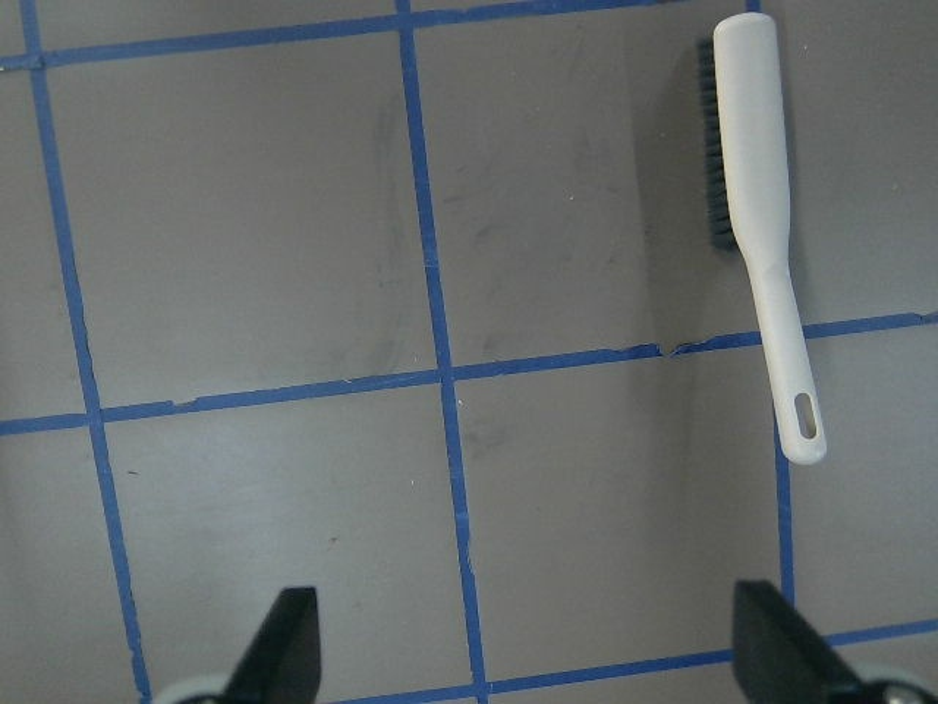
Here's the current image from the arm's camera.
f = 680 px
Counting only the direction the gripper points, the brush handle at (x=802, y=436) is ahead of the jaw tips by 25.0 cm.
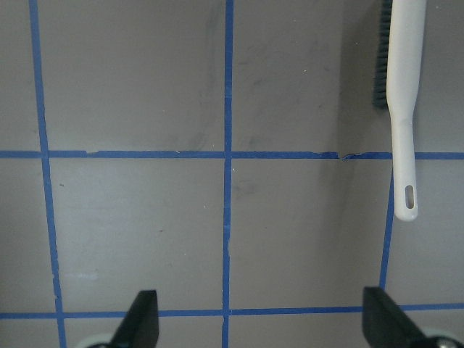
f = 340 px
Counting only the direction the gripper points, the brush handle at (x=408, y=12) is ahead of the jaw tips by 25.2 cm.
